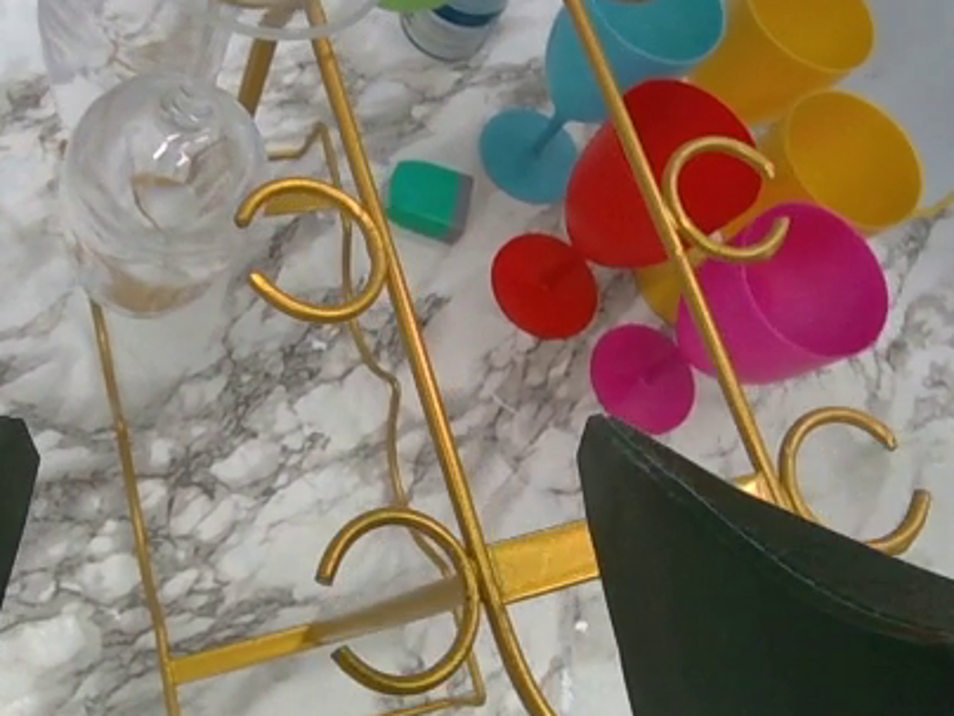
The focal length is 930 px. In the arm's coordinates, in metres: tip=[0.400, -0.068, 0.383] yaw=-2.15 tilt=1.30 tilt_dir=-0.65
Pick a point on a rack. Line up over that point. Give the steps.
Rack: pixel (489, 577)
Going straight down, the gripper lands at: (166, 643)
Gap right in the picture: about 0.044 m
Gap up in the picture: about -0.016 m (as if seen from straight overhead; perspective puts the point's pixel above the landing spot)
Picture right, in the arm's axes = (cos(yaw), sin(yaw)) = (cos(-2.15), sin(-2.15)) = (-0.547, -0.837)
Picture up, in the arm's axes = (-sin(yaw), cos(yaw)) = (0.837, -0.547)
Move = gap right * picture right + gap up * picture up = 0.044 * (-0.547, -0.837) + (-0.016) * (0.837, -0.547) = (-0.037, -0.028) m
New position = tip + move = (0.400, -0.068) + (-0.037, -0.028) = (0.363, -0.096) m
Distance to move = sqrt((-0.037)^2 + (-0.028)^2) = 0.046 m
Lined up before the move (within 0.02 m)? 0.046 >= 0.02, so no
